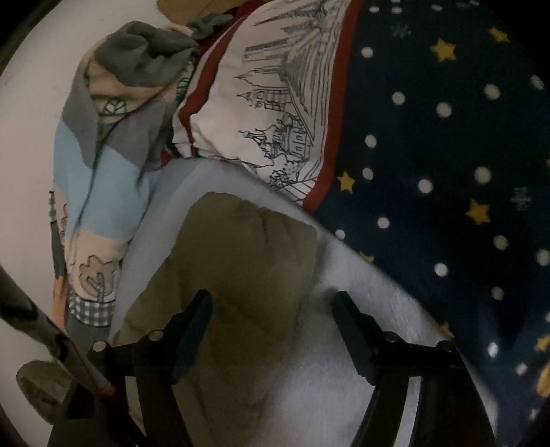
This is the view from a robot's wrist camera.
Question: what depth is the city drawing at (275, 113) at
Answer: Approximately 6.8 inches

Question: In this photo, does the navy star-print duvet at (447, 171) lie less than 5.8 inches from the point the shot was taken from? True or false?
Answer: True

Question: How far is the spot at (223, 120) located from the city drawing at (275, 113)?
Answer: Approximately 3.0 inches

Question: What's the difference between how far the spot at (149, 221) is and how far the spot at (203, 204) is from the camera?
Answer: Approximately 5.4 inches

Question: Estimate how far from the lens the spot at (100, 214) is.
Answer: Approximately 9.5 inches

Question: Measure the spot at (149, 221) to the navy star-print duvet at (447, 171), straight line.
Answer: Approximately 15.0 inches

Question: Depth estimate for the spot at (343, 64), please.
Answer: Approximately 4.1 inches

